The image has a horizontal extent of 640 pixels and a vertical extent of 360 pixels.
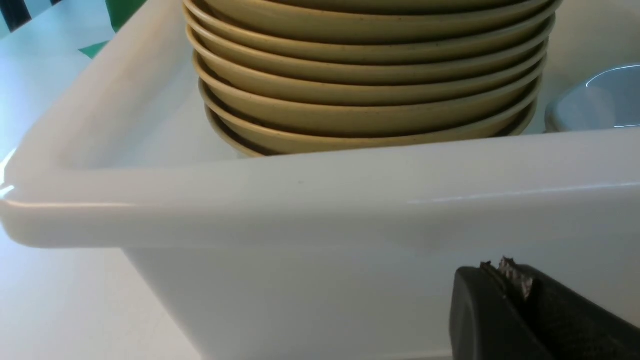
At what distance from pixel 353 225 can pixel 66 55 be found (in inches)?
23.14

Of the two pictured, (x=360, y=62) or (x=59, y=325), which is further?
(x=59, y=325)

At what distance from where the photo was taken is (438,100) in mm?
195

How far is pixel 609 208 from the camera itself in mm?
113

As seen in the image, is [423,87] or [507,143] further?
[423,87]

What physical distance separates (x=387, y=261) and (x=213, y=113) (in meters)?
0.125

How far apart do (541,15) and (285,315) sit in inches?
6.78

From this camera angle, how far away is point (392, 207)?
0.385 ft

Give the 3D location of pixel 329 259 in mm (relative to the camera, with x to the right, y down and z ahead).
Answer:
(3, 27, 167)

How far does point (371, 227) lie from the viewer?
0.122 m

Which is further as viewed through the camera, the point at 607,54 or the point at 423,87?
the point at 607,54

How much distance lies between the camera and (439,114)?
194mm

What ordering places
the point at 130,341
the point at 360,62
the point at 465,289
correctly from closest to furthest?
1. the point at 465,289
2. the point at 360,62
3. the point at 130,341

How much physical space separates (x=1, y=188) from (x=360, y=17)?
0.137 m

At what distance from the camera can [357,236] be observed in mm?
124

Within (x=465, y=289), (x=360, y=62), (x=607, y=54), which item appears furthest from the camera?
(x=607, y=54)

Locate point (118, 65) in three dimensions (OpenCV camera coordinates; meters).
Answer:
(-0.107, -0.063, 0.240)

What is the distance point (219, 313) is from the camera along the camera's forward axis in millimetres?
198

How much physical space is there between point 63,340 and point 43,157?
136 millimetres

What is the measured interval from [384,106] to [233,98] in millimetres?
71

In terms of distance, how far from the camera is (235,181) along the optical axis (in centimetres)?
13.0

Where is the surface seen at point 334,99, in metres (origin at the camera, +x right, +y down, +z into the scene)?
(0.005, -0.036, 0.189)

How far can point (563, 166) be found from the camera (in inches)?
4.66
